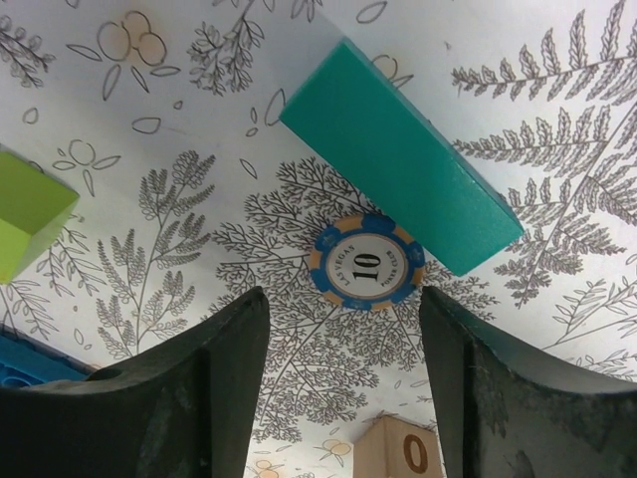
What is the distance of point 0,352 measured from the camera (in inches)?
6.89

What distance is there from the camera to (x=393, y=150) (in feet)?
0.375

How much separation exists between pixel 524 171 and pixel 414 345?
3.16 inches

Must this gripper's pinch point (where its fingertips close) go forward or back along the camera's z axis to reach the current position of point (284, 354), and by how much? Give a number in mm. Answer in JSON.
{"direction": "forward", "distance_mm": 30}

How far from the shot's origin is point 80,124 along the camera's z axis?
0.432ft

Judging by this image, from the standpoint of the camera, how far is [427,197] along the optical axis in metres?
0.121

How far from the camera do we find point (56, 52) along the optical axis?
0.397 feet

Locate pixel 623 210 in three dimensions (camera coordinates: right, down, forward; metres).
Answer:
(0.098, -0.009, 0.132)

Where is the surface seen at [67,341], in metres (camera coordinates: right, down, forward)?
(-0.104, 0.043, 0.184)

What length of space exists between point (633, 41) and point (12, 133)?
17.7 cm

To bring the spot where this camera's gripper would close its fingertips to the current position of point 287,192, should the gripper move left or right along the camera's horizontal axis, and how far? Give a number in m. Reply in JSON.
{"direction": "left", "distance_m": 0.019}

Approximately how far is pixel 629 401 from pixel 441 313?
7.4cm

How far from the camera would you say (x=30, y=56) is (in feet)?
0.401

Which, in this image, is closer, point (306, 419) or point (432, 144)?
point (432, 144)

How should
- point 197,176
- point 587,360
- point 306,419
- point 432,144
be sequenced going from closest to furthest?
point 432,144 → point 197,176 → point 587,360 → point 306,419

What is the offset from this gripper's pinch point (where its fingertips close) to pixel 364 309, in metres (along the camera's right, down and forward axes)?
(0.008, 0.006, 0.010)

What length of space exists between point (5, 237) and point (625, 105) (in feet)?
0.582

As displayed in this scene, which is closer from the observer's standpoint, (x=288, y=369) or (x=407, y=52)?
(x=407, y=52)

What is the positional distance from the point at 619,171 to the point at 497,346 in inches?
3.08

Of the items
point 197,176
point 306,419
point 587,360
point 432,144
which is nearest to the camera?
point 432,144

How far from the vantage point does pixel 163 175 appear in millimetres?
139

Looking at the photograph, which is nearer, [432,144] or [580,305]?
[432,144]

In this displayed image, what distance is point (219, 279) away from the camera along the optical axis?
160 millimetres

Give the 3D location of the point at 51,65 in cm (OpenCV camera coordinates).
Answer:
(-7.3, -4.8, 12.3)

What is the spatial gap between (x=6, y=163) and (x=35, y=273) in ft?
0.159

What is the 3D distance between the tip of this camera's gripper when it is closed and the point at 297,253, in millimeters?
22

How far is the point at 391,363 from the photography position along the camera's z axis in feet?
0.584
